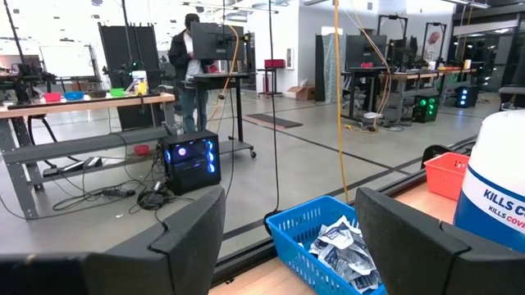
<question>Need to align with the blue tray at (x=329, y=245): what's my horizontal and vertical correction?</question>
<answer>right: 6.4 centimetres and down: 15.4 centimetres</answer>
<question>how far in front of the tool tip is the blue tray at (x=329, y=245), along the approach</question>
<answer>about 15.5 centimetres</answer>
